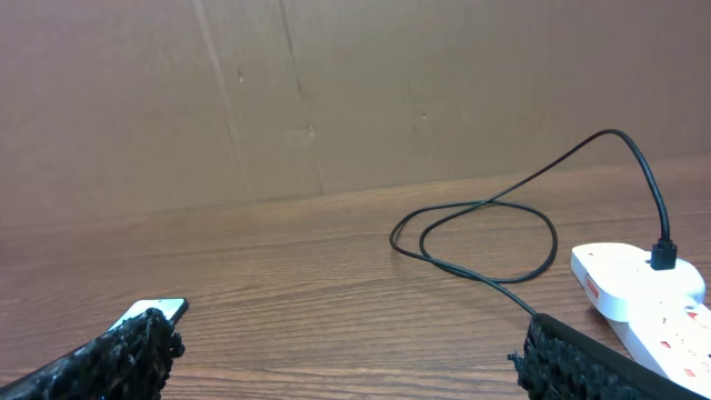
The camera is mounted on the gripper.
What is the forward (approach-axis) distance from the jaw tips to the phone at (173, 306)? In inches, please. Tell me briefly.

Roughly 10.0 in.

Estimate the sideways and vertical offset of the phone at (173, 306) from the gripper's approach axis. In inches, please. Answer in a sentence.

The gripper should go 8.2 in to the left and 8.5 in down.

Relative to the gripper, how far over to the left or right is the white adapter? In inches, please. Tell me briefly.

8.3 in to the right.

